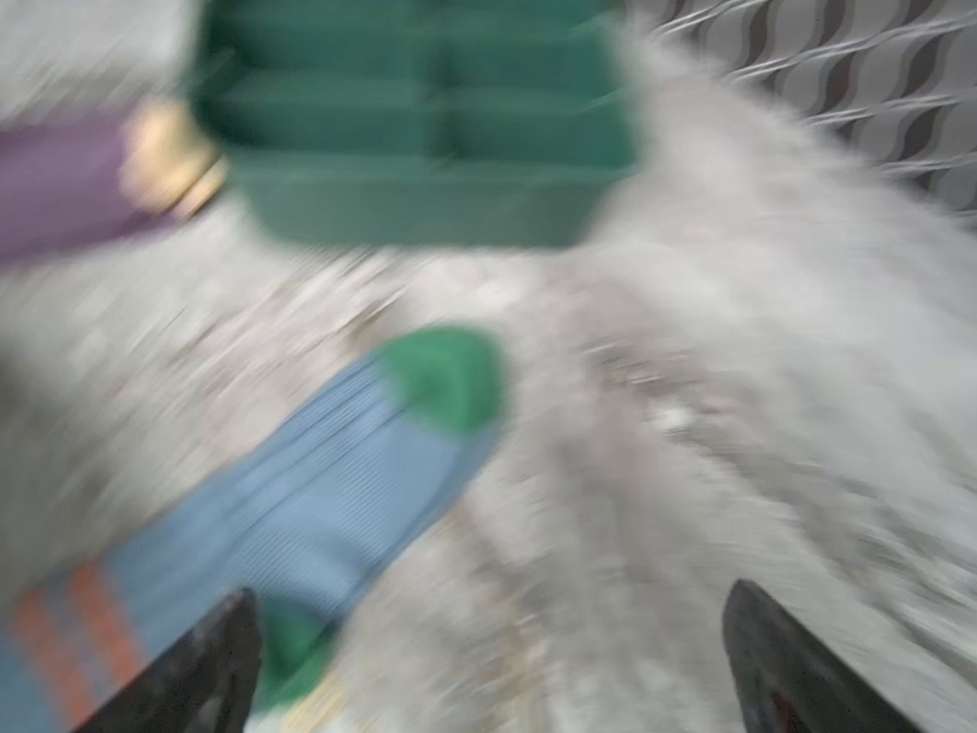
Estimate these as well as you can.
**Question:** How far ahead of your fingertips is the blue sock at (x=316, y=504), counting only the way the gripper faces? Tell me briefly.
**Answer:** Around 12.5 cm forward.

**Question:** how far forward along the tool axis is the purple sock at (x=0, y=180) relative to the finger tips
Tell me briefly.
**Answer:** About 21.8 cm, forward only.

**Question:** Tell me how to nudge the arm so it's aiming right at the purple sock at (x=0, y=180). Tell me briefly.
**Answer:** 27.0 cm left and 4.1 cm up in the tool frame.

**Question:** Is the blue sock at (x=316, y=504) located at the right of the gripper, in this picture? (yes/no)
**Answer:** no

